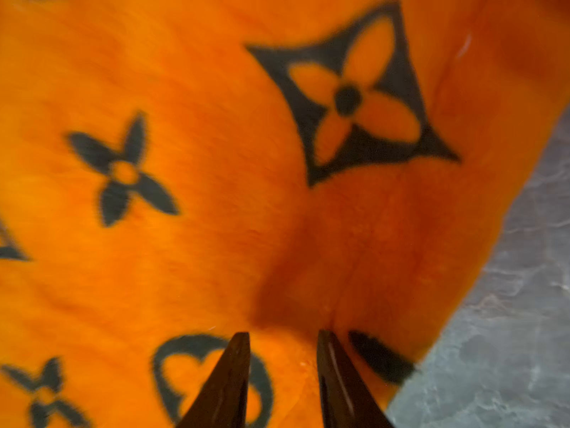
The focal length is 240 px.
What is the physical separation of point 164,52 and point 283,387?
0.455 feet

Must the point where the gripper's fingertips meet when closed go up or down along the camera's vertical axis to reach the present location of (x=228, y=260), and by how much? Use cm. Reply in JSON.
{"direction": "up", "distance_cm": 3.1}

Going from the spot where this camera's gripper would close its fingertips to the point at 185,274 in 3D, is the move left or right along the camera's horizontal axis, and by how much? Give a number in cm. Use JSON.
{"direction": "left", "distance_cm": 4.2}

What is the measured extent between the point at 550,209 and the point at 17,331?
250 millimetres

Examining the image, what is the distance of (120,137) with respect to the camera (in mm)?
96

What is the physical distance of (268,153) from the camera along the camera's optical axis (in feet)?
0.302

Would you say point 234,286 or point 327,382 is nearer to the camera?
point 327,382

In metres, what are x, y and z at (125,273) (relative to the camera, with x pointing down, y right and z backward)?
(0.025, -0.073, -0.108)

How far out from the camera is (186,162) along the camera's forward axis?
0.311ft

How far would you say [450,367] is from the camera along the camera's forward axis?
11.3 centimetres

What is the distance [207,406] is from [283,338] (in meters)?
0.048

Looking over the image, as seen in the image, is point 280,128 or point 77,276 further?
point 77,276

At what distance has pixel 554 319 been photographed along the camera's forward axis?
104 millimetres

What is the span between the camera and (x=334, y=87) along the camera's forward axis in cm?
8.5

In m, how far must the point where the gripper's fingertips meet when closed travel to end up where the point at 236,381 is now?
0.026

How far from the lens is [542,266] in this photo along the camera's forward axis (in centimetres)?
10.1

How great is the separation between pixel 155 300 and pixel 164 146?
0.210ft

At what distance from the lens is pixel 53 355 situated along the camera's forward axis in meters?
0.121

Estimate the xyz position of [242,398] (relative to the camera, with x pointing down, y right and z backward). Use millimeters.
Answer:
(61, -15, -86)

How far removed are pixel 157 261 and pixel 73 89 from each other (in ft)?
0.241

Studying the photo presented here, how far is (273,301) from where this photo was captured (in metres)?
0.103

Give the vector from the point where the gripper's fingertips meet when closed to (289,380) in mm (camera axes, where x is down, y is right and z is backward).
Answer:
(20, 3, -13)

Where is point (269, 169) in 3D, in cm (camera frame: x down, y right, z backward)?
(-1.6, -0.6, -9.3)

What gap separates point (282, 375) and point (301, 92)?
0.366 ft
